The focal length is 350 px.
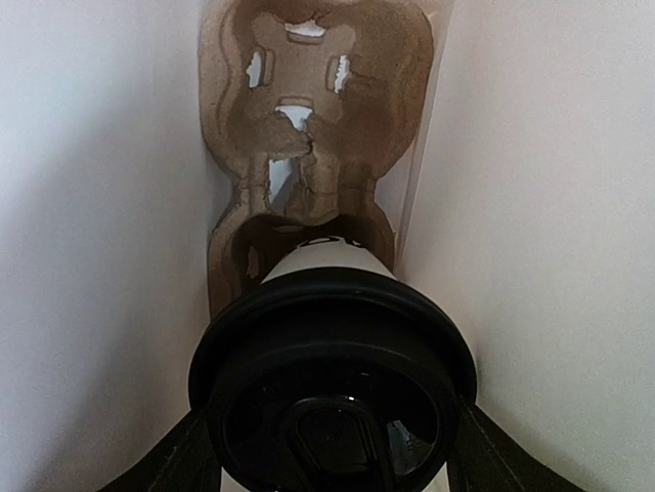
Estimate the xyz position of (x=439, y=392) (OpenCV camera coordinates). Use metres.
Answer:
(0.026, 0.035, 0.075)

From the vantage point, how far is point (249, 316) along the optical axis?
0.09 metres

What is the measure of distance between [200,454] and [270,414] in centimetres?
2.3

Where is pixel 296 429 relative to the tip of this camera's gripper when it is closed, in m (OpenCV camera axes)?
(-0.009, -0.007, -0.017)

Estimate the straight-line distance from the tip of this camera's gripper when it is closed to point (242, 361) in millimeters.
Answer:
37

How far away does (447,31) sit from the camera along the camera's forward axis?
5.26 inches

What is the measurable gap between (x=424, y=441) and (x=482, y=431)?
1.7 cm

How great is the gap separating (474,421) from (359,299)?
4.3 centimetres

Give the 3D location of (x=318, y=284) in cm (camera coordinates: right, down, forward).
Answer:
(-0.3, 1.0, 8.5)

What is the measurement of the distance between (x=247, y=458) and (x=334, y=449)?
2.4 cm

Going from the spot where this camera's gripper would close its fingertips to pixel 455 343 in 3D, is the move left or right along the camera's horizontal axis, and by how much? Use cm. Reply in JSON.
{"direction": "right", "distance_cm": 3.3}

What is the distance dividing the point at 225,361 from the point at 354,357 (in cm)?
3.3

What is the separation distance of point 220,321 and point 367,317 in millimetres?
38

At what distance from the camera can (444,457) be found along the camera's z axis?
0.08m

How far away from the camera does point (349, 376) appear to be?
0.07 m

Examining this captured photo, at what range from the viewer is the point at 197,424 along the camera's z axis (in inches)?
2.92

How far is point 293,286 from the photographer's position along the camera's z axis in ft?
0.28

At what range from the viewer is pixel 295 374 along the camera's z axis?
7.5 centimetres

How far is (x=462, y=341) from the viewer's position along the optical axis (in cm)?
8.8

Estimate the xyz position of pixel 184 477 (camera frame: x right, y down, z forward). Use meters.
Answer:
(-0.035, 0.056, 0.066)

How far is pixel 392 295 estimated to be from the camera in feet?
0.28
